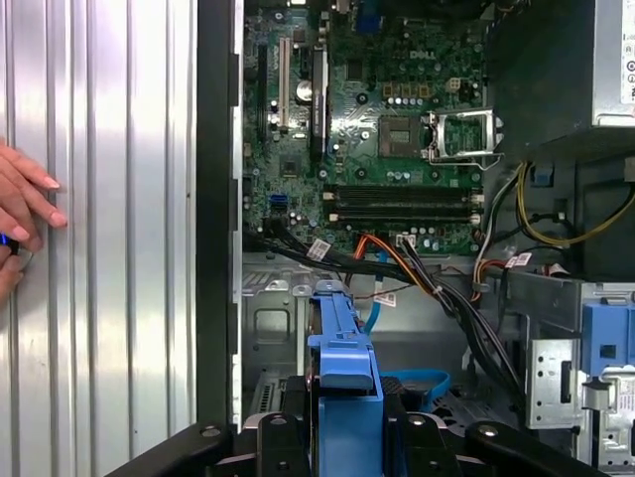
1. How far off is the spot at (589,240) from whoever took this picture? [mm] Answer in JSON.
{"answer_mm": 388}
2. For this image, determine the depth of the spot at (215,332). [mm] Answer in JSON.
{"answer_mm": 237}
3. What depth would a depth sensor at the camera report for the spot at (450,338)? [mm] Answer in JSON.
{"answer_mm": 421}
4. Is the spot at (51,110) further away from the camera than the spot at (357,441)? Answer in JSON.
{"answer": true}
